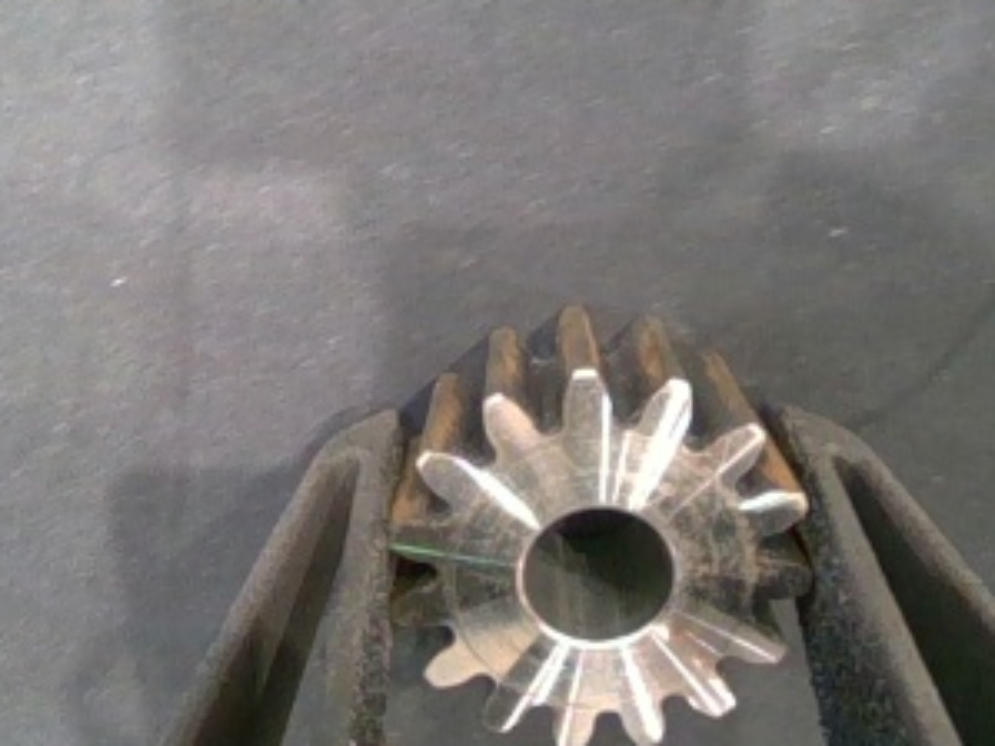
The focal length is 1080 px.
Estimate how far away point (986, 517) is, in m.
0.130
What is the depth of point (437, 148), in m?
0.115
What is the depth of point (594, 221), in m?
0.117
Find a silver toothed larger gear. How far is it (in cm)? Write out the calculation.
Location: (607, 547)
Endpoints: (552, 725), (656, 326)
Size in the image = sqrt((656 - 552)**2 + (725 - 326)**2) = 412 px
Physical size ~ 4.4 cm
Depth = focal length * physical size / size in the image = 1080 * 4.4 / 412 = 11.5 cm
